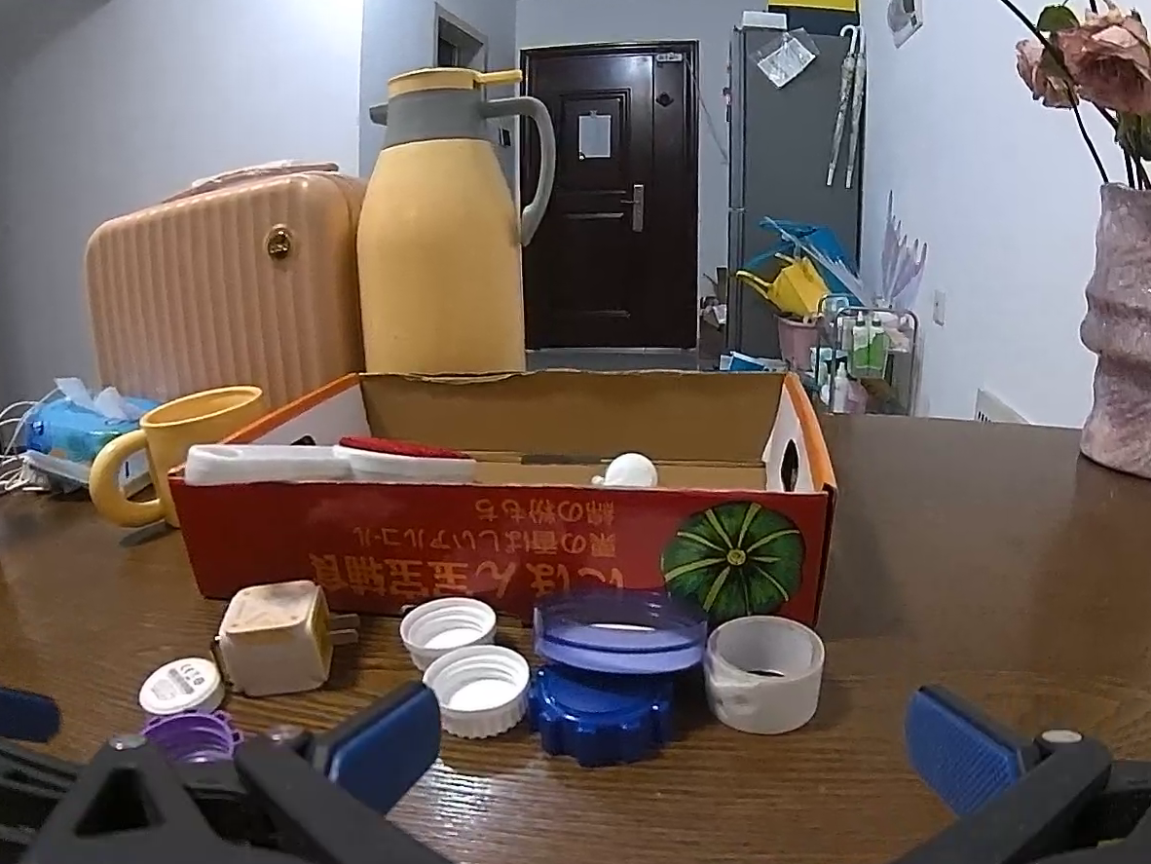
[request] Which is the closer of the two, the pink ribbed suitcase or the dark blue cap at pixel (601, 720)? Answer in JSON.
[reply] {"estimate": "dark blue cap"}
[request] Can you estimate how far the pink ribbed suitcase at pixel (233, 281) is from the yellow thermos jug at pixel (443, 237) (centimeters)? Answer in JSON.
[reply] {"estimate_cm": 19.8}
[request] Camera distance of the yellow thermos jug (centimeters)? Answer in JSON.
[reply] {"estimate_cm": 51.4}
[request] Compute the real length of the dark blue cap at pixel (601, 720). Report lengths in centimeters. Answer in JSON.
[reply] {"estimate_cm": 5.1}
